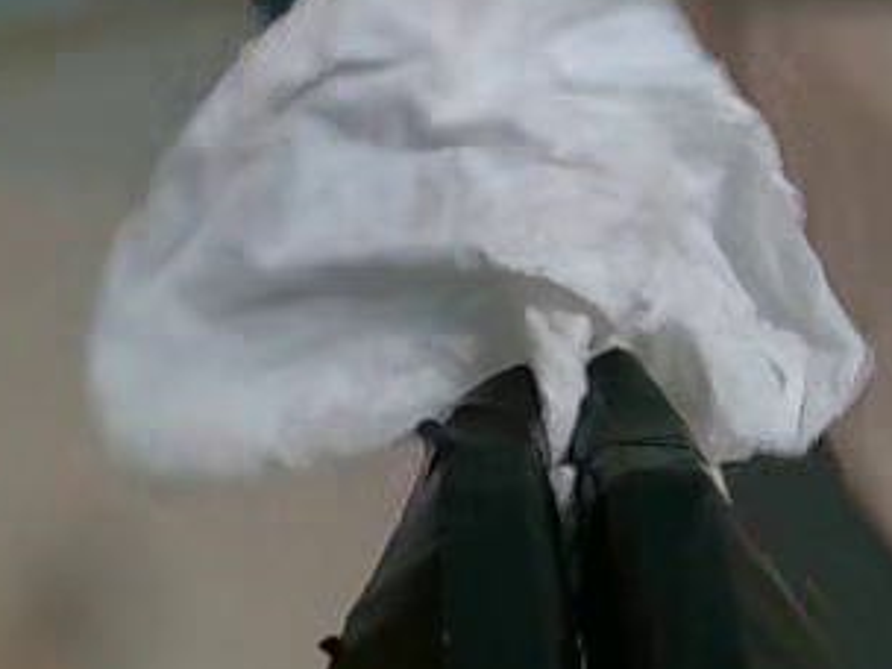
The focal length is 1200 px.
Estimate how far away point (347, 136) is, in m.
0.121
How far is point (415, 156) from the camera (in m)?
0.118
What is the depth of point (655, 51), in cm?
13.0
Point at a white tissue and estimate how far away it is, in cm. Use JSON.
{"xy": [479, 162], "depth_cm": 11.5}
